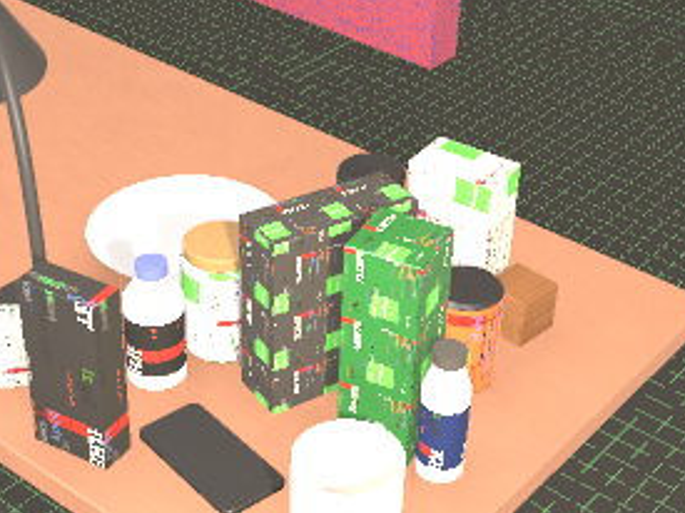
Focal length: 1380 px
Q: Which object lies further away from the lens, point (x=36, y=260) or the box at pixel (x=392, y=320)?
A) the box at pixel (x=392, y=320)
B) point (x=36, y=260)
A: B)
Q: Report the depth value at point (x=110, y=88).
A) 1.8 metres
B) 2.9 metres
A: A)
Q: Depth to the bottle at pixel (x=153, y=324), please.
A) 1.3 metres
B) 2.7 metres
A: A)
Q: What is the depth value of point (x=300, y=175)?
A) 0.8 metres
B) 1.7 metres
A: B)
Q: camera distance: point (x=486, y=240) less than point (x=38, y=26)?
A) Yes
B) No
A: A)
